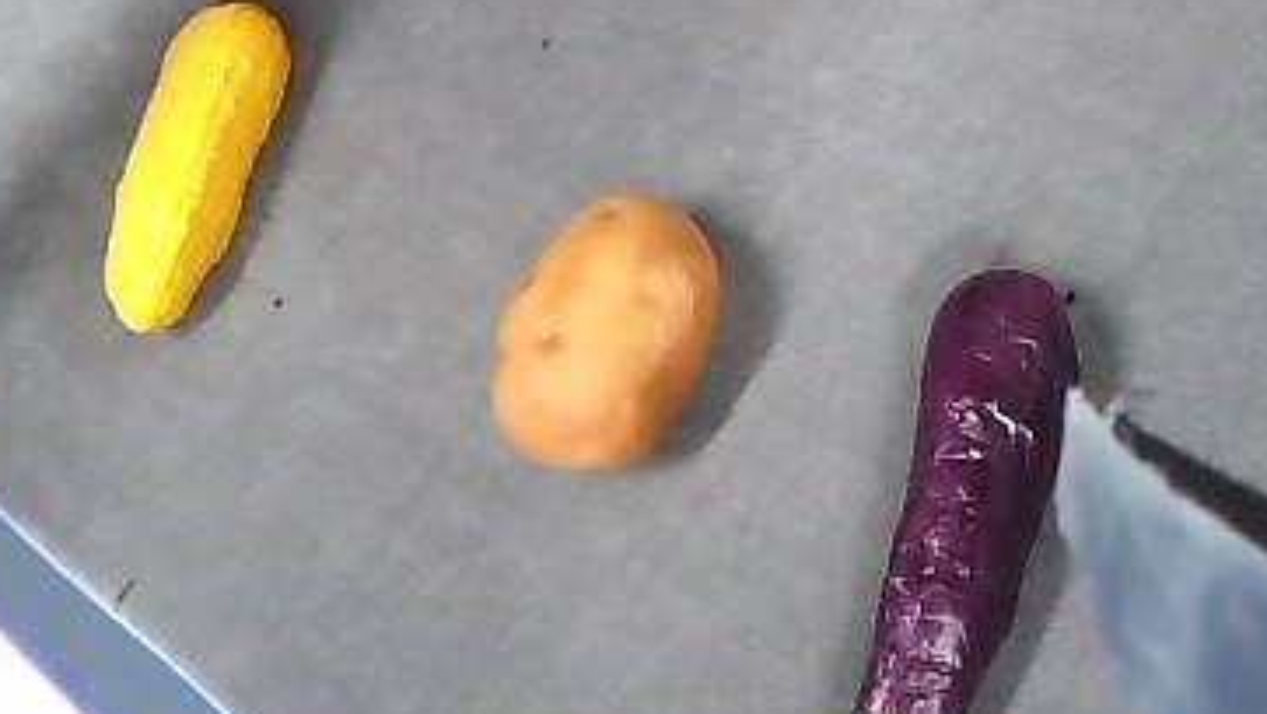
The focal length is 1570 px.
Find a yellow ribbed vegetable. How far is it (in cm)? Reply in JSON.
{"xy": [222, 78], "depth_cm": 59.6}
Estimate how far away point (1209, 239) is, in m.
0.48
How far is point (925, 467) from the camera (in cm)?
44.1
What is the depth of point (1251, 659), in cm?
8.9
